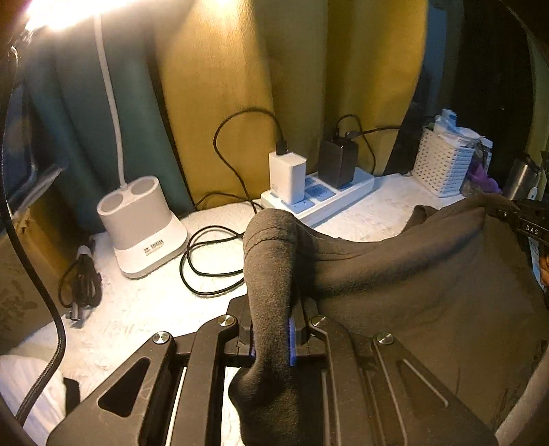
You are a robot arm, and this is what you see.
measured depth of the point at x=420, y=160:
34.0 cm.
range to the white charger located at x=287, y=175:
24.1 cm.
the point at x=369, y=158 camera range:
32.8 cm.
extra camera distance the black charger located at x=338, y=163 compared to the dark grey garment located at x=395, y=274:
13.4 cm.
closer to camera (the point at x=247, y=191 vs the point at x=205, y=97):
The point at x=205, y=97.
depth to the white power strip located at x=329, y=196:
27.7 cm.
lens-to-point at x=437, y=203 distance:
30.7 cm.
